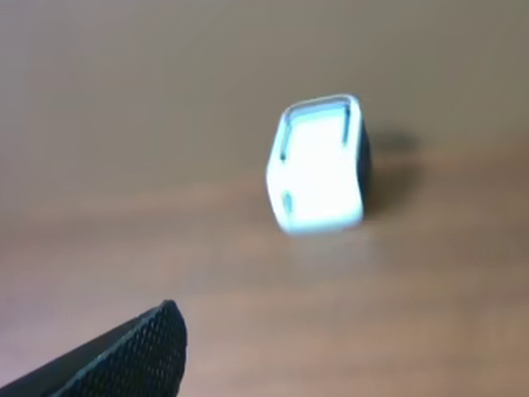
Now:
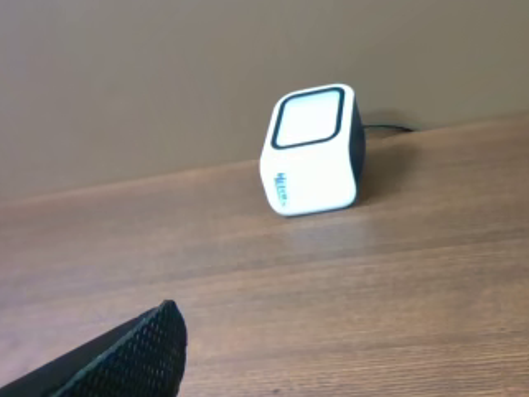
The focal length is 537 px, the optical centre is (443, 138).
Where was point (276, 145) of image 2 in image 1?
[282, 158]
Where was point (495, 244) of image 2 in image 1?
[501, 264]
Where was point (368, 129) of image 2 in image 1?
[374, 144]
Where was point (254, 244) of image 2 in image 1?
[261, 262]
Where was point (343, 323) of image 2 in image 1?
[350, 343]
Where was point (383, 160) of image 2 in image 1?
[389, 178]
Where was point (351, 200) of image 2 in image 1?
[358, 218]
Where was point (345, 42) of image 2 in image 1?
[352, 61]
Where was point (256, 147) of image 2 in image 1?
[262, 160]
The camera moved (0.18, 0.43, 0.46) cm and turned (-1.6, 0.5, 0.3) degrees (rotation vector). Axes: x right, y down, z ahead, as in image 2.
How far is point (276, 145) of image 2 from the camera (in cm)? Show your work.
Same point in image 1: (282, 158)
Lens distortion: small
With the camera's turn undone = (282, 158) rotated by (1.6, -0.5, -0.3) degrees = (277, 144)
Parallax in x = 277 - 276 = 1 px, too small to triangulate
Depth ≈ 52.0 cm
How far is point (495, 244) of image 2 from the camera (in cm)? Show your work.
Same point in image 1: (501, 264)
Lens distortion: small
With the camera's turn undone = (501, 264) rotated by (1.6, -0.5, -0.3) degrees = (497, 248)
Parallax in y = 248 - 244 = 4 px, too small to triangulate
Depth ≈ 42.2 cm
